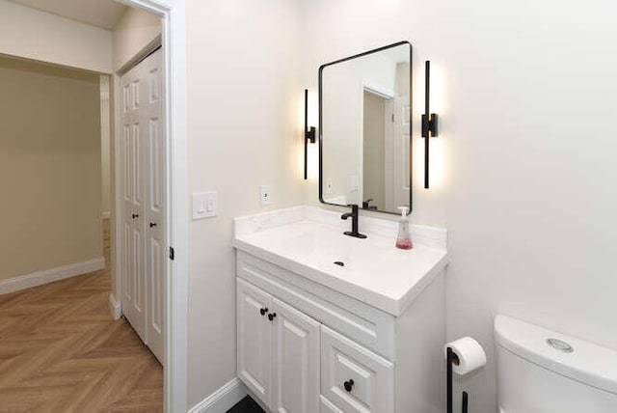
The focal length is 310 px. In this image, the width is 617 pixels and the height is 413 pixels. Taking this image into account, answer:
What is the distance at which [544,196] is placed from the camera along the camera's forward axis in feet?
3.81

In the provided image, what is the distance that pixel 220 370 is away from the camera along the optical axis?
5.40ft

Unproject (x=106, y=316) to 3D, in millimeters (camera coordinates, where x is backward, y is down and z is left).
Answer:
(-2658, 944, 1726)

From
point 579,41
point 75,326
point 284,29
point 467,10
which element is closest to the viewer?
point 579,41

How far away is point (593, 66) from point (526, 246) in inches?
25.9

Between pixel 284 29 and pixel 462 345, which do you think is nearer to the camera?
pixel 462 345

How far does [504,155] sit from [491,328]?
2.38 feet

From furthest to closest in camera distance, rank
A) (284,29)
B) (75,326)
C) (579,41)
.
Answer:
(75,326) > (284,29) > (579,41)

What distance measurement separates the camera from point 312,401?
50.8 inches

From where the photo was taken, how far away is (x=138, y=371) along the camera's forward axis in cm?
199

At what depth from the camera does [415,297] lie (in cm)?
111

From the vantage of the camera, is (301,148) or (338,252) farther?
(301,148)

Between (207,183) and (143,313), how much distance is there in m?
1.30

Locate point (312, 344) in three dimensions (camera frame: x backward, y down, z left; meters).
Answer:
(-1.27, 0.56, -0.02)

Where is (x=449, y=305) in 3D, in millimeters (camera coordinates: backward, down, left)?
(-1430, 454, -649)

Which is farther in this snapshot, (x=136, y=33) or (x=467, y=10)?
(x=136, y=33)

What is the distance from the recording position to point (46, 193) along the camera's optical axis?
3311mm

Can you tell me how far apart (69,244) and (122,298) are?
4.95ft

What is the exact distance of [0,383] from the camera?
6.07 feet

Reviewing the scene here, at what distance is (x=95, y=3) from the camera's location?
81.2 inches

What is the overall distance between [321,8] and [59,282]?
3.75 m

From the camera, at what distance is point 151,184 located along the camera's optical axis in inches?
78.3

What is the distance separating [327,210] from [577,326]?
49.2 inches
